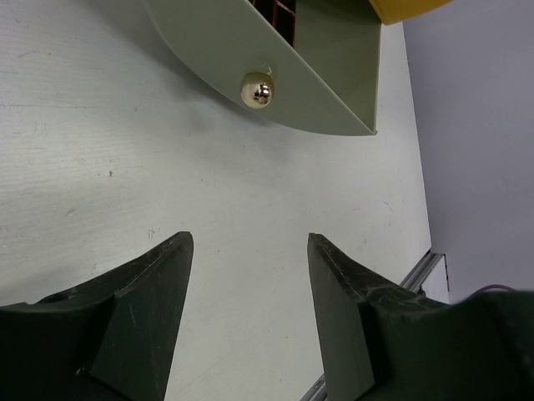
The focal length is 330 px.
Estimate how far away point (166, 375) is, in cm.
11.2
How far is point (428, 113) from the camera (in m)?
0.731
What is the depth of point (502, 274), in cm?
71.2
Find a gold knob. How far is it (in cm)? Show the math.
Pixel: (259, 85)
Opposite edges: (257, 73), (257, 109)
Apparent span = 109 - 73 = 36 px
Physical span: about 2.2 cm
Depth = focal length * physical span / apparent span = 330 * 2.2 / 36 = 20.2 cm
